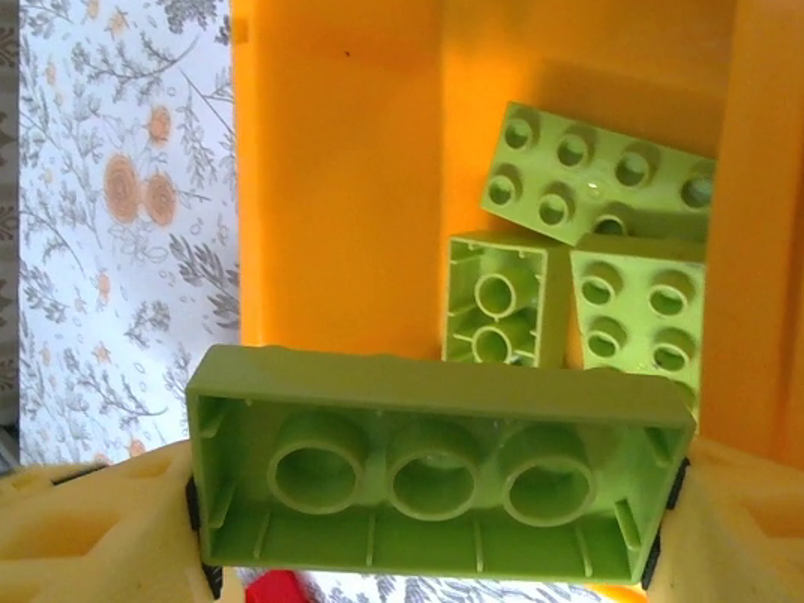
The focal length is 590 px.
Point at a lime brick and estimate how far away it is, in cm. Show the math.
Location: (431, 401)
Edge pixels: (194, 454), (680, 478)
Apparent size = √((680 − 194)² + (478 − 454)²) = 487 px
Physical size ≈ 6.4 cm
Distance from the camera = focal length × physical size ÷ apparent size = 590 × 6.4 ÷ 487 = 7.8 cm
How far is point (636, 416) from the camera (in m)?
0.075
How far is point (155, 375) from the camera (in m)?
0.337
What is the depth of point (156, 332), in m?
0.330
